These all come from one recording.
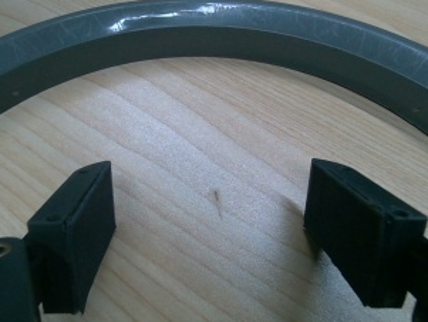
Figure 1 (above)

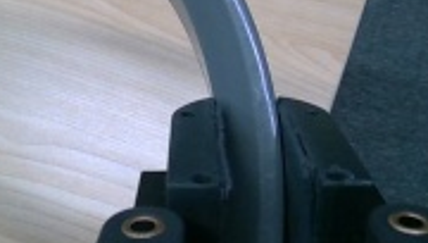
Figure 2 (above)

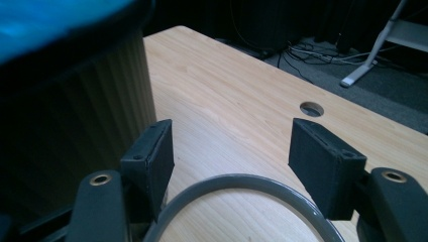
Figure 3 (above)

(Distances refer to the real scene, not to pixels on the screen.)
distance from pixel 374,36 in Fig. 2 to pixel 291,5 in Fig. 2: 92.1 centimetres
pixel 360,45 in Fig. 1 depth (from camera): 12.8 centimetres
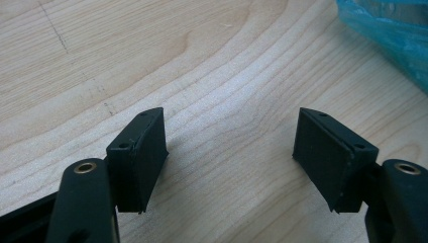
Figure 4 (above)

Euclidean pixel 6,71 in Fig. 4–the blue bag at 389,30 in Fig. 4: 23.2 centimetres
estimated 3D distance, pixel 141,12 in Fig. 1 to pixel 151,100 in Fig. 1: 3.7 centimetres
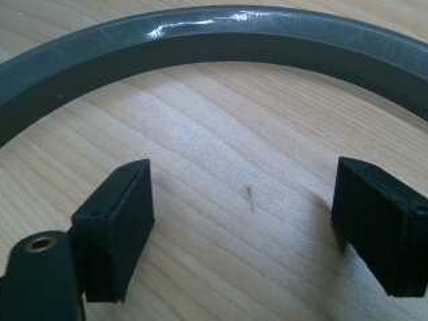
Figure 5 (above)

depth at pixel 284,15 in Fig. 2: 31.2 centimetres
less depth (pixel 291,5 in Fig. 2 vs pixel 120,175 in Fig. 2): pixel 120,175 in Fig. 2
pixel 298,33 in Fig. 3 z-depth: 201.6 centimetres
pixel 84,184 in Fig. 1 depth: 7.5 centimetres
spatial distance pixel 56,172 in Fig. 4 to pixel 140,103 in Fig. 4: 5.2 centimetres
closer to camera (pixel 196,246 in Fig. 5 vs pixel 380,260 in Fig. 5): pixel 380,260 in Fig. 5
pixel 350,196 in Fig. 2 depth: 7.6 centimetres
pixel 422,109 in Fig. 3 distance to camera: 145.0 centimetres
